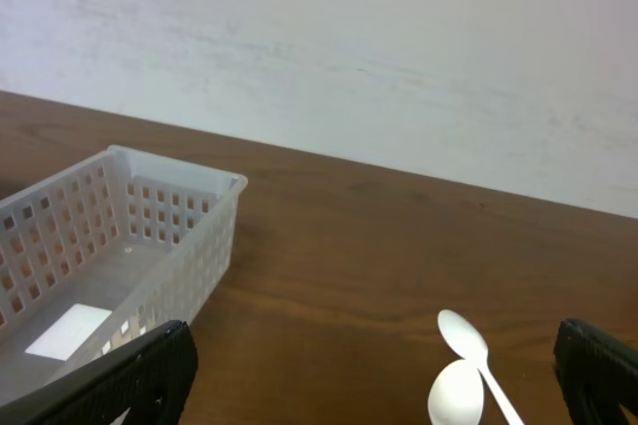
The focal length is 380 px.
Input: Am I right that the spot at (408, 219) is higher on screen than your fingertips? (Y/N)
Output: Y
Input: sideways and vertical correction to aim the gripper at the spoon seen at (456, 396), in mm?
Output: 64 millimeters to the right / 166 millimeters down
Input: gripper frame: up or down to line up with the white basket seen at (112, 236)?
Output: down
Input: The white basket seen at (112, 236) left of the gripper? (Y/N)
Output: Y
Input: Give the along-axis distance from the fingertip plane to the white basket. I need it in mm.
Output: 234 millimeters
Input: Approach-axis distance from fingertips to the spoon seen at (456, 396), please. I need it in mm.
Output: 125 millimeters
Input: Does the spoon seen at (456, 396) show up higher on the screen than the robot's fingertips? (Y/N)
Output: N
